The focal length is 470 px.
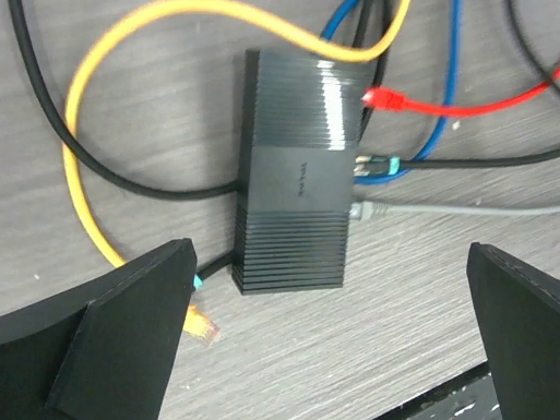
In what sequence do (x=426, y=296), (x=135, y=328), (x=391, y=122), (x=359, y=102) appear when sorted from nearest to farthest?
1. (x=135, y=328)
2. (x=359, y=102)
3. (x=391, y=122)
4. (x=426, y=296)

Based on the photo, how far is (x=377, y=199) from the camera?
327mm

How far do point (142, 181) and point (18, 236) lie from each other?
7.1 centimetres

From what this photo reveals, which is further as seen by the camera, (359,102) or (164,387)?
(359,102)

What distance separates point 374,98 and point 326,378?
0.640 ft

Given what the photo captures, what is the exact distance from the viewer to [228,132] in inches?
11.69

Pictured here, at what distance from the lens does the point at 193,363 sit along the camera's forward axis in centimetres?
31.0

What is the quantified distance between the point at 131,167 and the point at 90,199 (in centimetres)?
2.9

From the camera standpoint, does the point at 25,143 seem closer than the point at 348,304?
Yes

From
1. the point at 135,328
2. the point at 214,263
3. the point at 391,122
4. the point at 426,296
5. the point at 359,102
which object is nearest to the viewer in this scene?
the point at 135,328

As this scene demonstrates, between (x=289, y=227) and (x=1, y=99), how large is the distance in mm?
168

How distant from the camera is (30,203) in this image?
0.276 meters

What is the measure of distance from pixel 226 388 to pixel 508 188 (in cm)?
25.5

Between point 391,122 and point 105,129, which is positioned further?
point 391,122

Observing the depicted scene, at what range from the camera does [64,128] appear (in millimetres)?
266

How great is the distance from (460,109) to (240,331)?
21.1 centimetres

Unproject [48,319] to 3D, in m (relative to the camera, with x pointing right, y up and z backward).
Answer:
(-0.040, -0.019, -0.089)

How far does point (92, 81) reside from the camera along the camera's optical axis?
27.5 centimetres

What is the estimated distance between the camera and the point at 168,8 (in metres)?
0.261

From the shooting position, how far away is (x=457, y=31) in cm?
30.9

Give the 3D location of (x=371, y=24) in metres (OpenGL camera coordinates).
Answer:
(0.062, 0.125, -0.307)

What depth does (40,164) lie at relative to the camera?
27.5 centimetres

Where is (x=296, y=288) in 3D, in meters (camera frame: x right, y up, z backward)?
(0.011, -0.047, -0.287)
